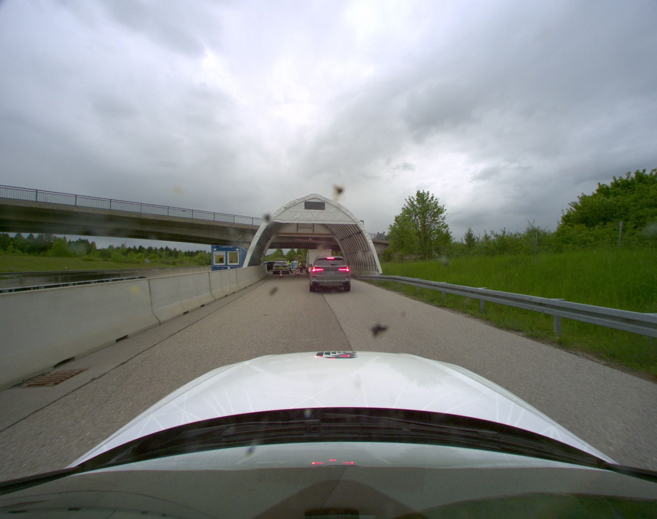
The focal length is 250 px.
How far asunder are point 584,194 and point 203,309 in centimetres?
2527

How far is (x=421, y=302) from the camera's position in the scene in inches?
335

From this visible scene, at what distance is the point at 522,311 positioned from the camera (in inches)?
274

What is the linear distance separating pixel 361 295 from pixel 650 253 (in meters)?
8.78

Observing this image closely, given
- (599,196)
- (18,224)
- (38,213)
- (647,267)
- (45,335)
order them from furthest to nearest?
1. (18,224)
2. (38,213)
3. (599,196)
4. (647,267)
5. (45,335)

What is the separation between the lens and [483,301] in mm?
7012

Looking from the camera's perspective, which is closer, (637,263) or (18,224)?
(637,263)

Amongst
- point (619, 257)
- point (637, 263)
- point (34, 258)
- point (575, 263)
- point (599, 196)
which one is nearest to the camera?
point (637, 263)

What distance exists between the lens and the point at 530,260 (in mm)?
9411

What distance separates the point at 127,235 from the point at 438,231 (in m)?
44.7

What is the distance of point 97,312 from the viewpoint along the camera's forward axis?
4.54m

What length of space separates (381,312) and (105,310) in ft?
20.3

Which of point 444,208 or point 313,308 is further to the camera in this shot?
point 444,208

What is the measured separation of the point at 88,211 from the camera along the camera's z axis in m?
24.6

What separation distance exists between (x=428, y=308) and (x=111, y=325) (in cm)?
776

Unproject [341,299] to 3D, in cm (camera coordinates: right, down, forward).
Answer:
(34, 156, 945)

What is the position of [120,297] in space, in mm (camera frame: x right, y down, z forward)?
(-4422, 802, 5111)

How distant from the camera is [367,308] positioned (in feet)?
24.7

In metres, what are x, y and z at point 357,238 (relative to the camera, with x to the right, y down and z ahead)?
(2.27, -1.83, 23.33)

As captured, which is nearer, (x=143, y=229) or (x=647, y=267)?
(x=647, y=267)

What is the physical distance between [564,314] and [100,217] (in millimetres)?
36683

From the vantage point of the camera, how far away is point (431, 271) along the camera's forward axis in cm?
1415

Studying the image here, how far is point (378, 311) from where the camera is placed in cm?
713
